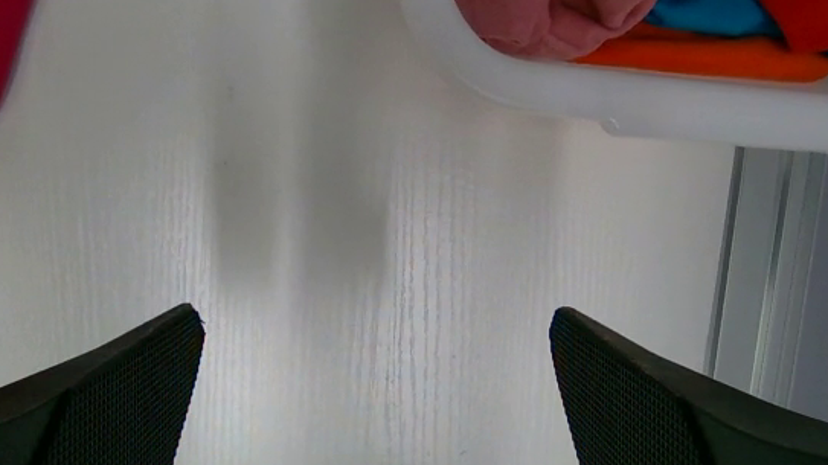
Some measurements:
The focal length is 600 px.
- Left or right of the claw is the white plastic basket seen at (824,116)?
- Right.
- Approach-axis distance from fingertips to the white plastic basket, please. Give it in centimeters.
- 6.2 centimetres.
